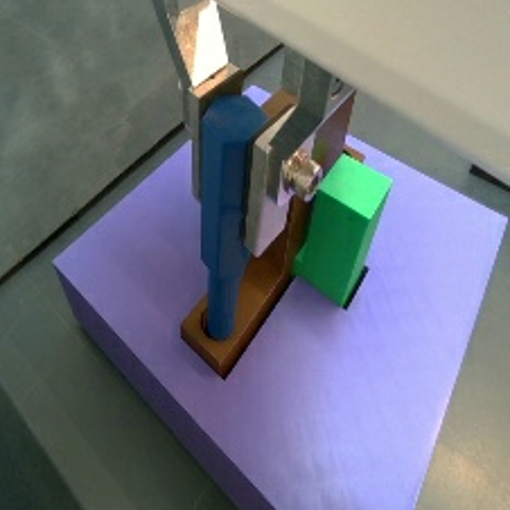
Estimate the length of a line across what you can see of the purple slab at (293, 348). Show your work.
Physical size ≈ 23.9 cm
Opposite edges: (186, 443), (464, 199)
Apparent size = sqrt((464 - 186)^2 + (443 - 199)^2) = 370 px
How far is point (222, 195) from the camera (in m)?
0.127
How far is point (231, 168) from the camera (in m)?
0.121
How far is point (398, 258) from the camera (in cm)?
23.4
